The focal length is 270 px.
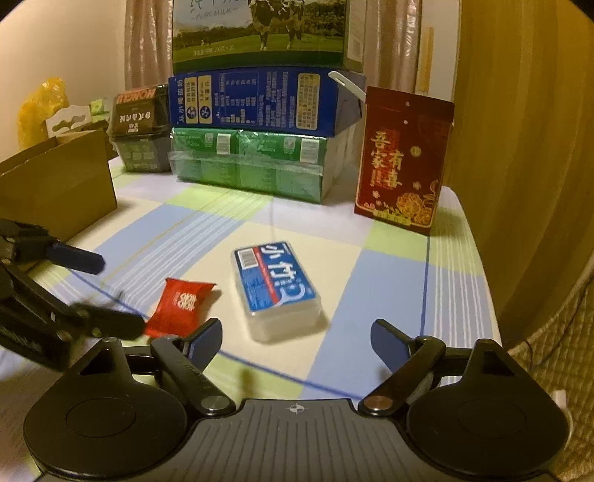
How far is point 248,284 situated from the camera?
20.5cm

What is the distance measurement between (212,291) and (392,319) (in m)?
0.159

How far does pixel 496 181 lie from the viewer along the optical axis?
0.438 metres

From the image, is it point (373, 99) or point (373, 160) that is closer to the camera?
point (373, 99)

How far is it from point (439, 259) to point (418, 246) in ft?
0.105

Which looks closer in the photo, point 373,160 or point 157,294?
point 157,294

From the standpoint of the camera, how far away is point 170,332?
190 millimetres

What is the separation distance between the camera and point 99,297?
221mm

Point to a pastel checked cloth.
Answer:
[389, 281]

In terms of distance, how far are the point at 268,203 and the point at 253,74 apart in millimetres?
184

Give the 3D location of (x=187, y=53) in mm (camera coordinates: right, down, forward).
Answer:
(-164, -308, 313)

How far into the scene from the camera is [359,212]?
363 millimetres

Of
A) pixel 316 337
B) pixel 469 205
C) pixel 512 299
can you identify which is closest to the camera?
pixel 316 337

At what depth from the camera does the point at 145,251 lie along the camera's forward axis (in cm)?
28.4

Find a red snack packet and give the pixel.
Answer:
[178,308]

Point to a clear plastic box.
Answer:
[275,289]

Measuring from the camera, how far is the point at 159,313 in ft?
0.640

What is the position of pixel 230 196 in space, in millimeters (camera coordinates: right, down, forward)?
(-98, -89, 399)

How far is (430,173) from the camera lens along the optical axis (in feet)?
0.910

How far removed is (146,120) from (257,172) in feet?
0.835
